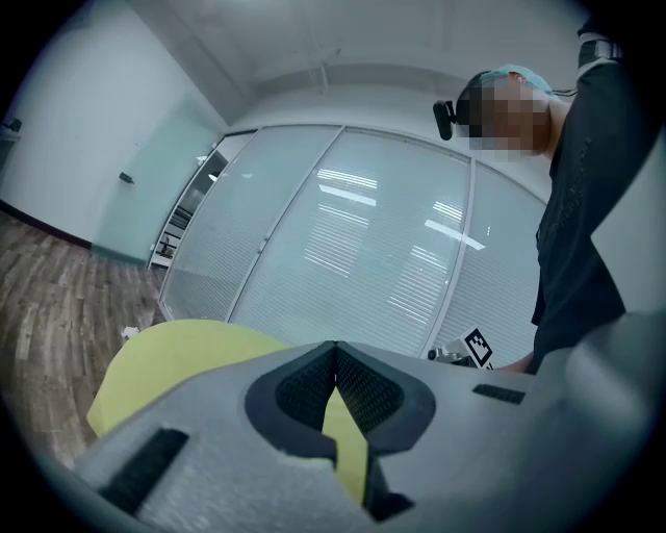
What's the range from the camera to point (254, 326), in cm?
approx. 86.3 centimetres

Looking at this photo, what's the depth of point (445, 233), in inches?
approx. 30.6 inches

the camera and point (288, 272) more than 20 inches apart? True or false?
true

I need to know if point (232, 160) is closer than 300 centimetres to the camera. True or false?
true

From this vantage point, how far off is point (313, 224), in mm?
approx. 949 millimetres

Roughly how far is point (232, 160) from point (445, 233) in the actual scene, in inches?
approx. 82.5 inches

